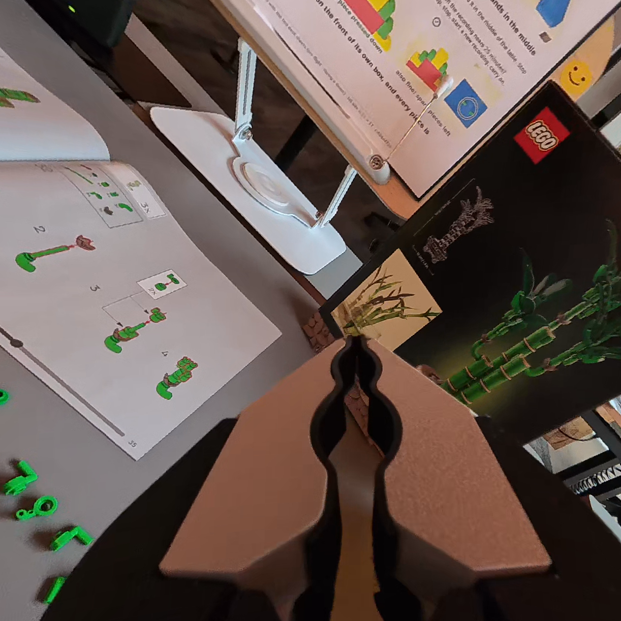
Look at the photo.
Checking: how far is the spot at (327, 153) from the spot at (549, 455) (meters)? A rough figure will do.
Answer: 2.86m
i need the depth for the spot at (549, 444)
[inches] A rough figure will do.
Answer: 109in
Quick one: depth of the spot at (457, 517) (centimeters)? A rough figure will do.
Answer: 6cm
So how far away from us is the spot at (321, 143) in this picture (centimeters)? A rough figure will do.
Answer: 363cm
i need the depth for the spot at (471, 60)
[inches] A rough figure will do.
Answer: 14in
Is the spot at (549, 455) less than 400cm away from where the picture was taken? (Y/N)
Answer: Y
